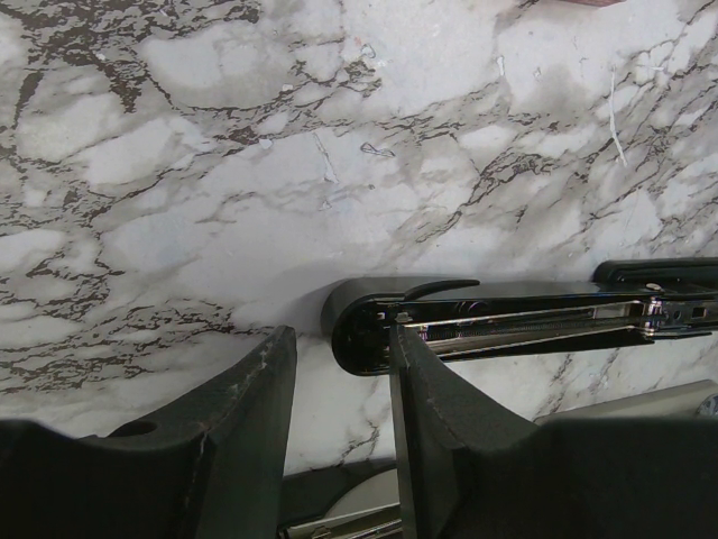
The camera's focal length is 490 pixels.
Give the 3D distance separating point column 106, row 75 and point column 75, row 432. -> 4.1in
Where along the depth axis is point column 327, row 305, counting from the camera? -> 6.6in
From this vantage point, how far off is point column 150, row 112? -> 5.3in
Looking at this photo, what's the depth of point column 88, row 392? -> 5.8in
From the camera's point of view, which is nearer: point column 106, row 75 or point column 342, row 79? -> point column 106, row 75
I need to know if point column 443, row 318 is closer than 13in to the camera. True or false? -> true
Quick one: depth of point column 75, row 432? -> 5.8in
